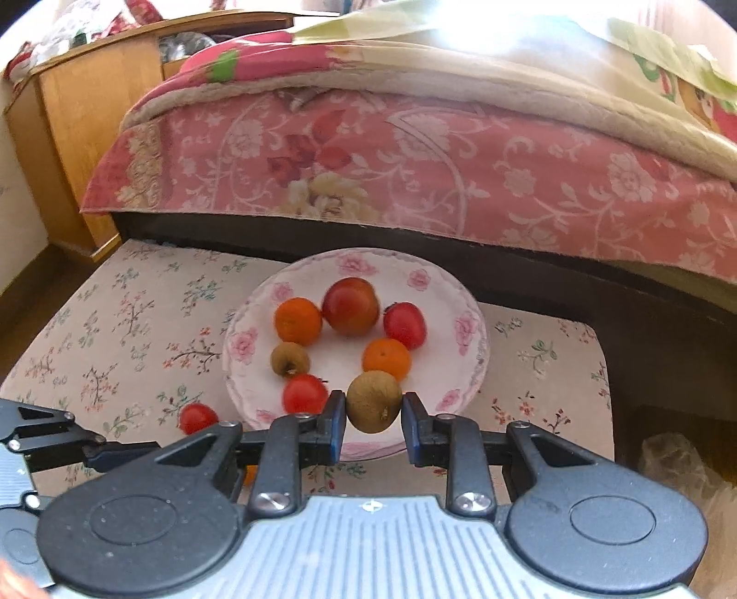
Taking the top-left corner as the origin, which would have the minimum y pixel coordinate, the brown kiwi-like fruit located at column 373, row 401 or the red apple?
A) the red apple
B) the brown kiwi-like fruit
Answer:
A
Suppose a person claims the brown kiwi-like fruit located at column 373, row 401 is closer to the lens than the red apple. Is that person wrong or right?
A) wrong
B) right
Answer:
B
Of the statements the brown kiwi-like fruit located at column 373, row 401 is nearer or the brown longan is nearer, regarding closeness to the lens, which one is an error?
A) the brown kiwi-like fruit is nearer
B) the brown longan is nearer
Answer:
B
